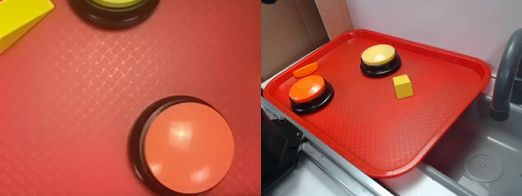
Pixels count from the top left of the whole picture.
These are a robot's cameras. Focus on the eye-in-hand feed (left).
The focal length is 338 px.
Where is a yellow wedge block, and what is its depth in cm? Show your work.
Location: (15, 16)
Edge pixels: (1, 0), (27, 31)
Span in pixels = √((27 − 1)² + (31 − 0)²) = 40 px
Real span ≈ 3.3 cm
Depth = focal length × real span / span in pixels = 338 × 3.3 / 40 = 27.9 cm
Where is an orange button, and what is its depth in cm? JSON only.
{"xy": [188, 147], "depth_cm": 25.2}
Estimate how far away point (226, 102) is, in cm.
28.4
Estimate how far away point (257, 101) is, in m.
0.285
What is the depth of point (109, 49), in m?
0.286
